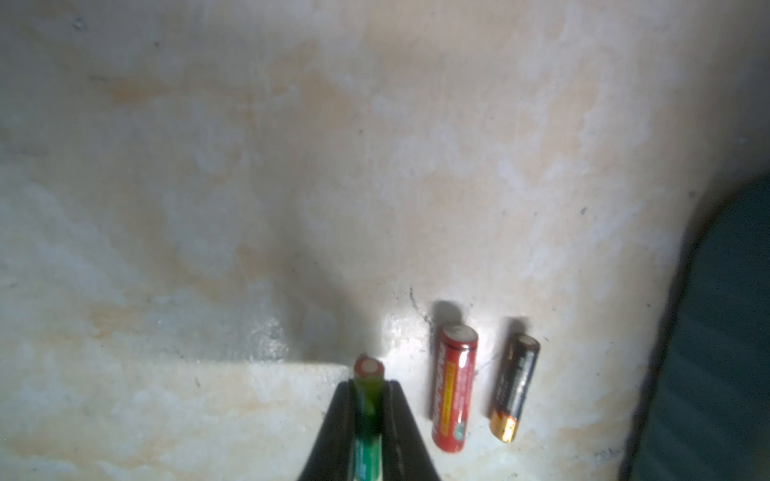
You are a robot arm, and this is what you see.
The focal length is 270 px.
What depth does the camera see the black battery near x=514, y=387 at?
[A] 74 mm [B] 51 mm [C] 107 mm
C
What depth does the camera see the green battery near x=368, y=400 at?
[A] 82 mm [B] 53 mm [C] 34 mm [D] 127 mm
A
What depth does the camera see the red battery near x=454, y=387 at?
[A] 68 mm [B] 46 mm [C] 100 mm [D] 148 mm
C
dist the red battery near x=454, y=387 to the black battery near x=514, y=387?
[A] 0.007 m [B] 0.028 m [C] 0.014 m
B
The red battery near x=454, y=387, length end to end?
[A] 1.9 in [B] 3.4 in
A
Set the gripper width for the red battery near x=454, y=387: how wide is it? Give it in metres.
0.014 m
